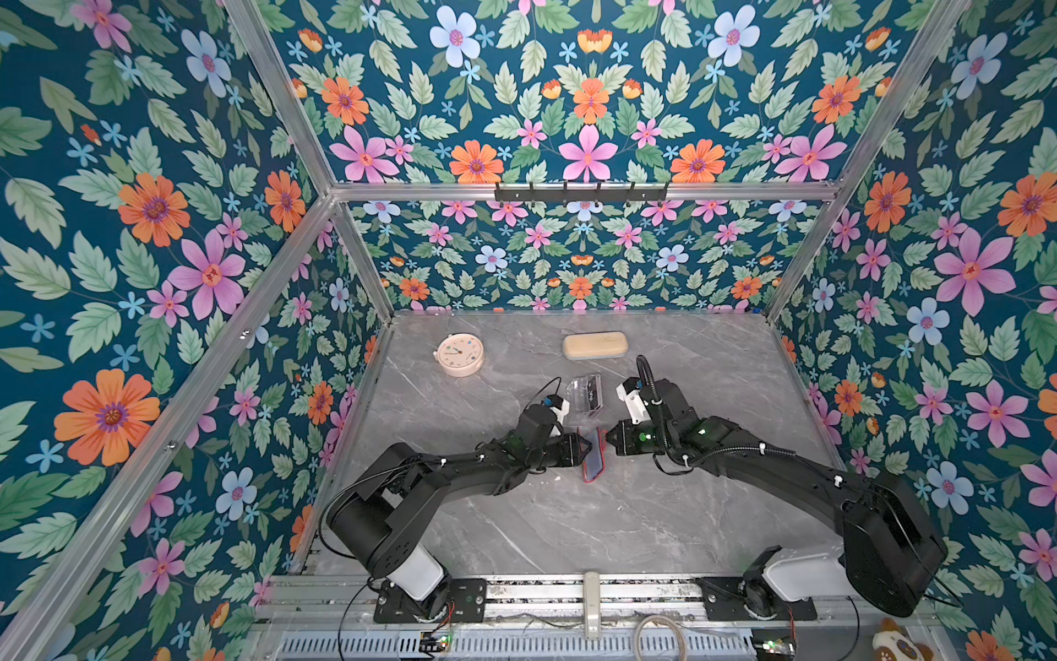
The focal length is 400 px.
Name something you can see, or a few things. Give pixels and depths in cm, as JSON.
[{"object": "clear acrylic card stand", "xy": [587, 390], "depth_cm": 99.8}, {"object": "aluminium front rail", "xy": [625, 596], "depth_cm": 77.2}, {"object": "pink round alarm clock", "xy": [461, 354], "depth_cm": 110.6}, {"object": "beige glasses case", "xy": [577, 345], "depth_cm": 110.3}, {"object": "white rail clip", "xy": [591, 579], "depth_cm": 74.4}]
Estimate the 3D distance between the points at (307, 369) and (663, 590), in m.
0.889
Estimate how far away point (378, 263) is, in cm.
113.7
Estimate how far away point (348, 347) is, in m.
1.085
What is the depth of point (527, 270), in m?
1.157
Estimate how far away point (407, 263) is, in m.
1.132
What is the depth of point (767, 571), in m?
0.637
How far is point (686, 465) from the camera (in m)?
0.615
